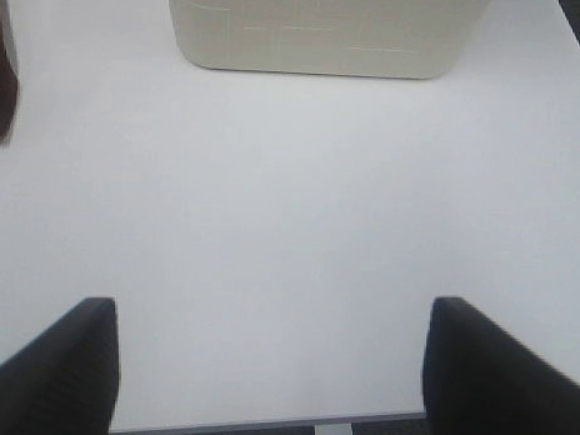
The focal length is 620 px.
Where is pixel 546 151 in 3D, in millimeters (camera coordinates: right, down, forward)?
(187, -48, 463)

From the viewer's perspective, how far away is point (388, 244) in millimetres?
411

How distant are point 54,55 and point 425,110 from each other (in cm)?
28.2

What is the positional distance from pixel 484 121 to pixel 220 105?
0.647 feet

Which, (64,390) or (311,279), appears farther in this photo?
(311,279)

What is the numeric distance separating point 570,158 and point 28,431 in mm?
455

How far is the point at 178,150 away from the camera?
0.430 m

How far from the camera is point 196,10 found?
0.406m

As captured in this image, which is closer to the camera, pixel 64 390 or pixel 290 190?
pixel 64 390

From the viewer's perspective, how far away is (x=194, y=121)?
1.456 feet

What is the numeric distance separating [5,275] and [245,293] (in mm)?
143

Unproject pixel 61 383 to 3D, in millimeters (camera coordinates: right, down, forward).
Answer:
(-33, 24, 91)

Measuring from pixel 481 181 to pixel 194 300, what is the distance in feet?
0.709

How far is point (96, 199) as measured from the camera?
405 millimetres

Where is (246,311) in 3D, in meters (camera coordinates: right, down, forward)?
(-0.026, 0.056, 0.378)

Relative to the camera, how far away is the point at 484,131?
46.6 centimetres

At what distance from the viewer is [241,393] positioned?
0.355m

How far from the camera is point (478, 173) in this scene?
44.6 centimetres

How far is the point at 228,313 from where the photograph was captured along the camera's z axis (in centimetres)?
37.7

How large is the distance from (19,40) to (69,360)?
0.435m

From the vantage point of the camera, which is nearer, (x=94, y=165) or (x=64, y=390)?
(x=64, y=390)
